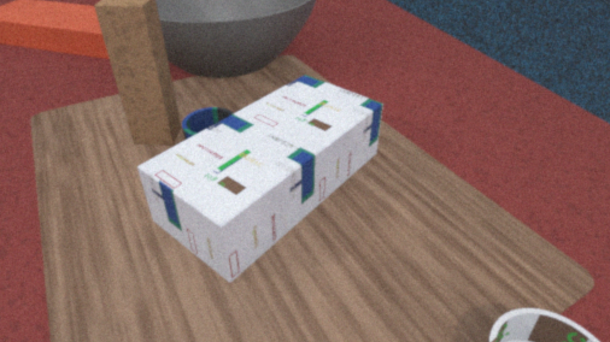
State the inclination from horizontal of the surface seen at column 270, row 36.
64°
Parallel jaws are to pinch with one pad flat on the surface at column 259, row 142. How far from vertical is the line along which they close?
0°
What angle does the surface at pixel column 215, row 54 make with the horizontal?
57°
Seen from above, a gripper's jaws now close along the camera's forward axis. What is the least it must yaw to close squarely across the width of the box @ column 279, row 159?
51°
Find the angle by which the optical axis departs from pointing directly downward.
50°
